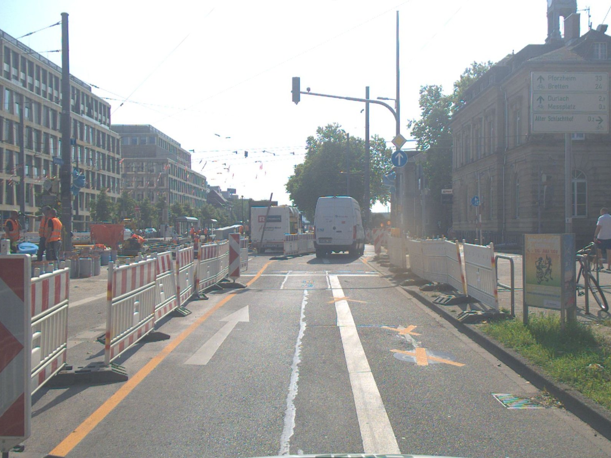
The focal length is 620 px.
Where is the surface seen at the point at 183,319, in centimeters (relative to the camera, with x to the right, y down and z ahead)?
(-193, 136, 986)

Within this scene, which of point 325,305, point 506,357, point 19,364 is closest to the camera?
point 19,364

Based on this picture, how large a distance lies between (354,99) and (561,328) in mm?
15997

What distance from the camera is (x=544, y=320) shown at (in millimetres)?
7745

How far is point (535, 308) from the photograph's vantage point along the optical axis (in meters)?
8.21

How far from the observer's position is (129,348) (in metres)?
7.38

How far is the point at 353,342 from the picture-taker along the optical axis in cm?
785

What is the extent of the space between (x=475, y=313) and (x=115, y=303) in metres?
5.25

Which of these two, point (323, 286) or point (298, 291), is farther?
point (323, 286)

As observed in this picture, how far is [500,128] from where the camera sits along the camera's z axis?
40.8 metres

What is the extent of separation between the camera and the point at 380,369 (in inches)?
250

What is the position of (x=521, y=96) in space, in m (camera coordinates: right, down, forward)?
(13.38, -7.80, 37.57)

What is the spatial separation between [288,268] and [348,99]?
6.30m

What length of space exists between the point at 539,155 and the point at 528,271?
98.3ft

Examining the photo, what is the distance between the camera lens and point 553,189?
33.1m

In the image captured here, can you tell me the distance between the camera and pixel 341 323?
30.8 feet

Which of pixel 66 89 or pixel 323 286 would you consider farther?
pixel 66 89

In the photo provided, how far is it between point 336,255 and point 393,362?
22.0 meters

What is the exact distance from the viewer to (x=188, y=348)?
24.7ft

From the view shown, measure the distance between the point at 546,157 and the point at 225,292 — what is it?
27.1m

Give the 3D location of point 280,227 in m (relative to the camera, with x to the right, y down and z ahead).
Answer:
(-1.36, -0.08, 33.28)

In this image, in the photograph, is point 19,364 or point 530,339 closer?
point 19,364

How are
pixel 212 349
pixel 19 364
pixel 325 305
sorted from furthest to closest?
1. pixel 325 305
2. pixel 212 349
3. pixel 19 364
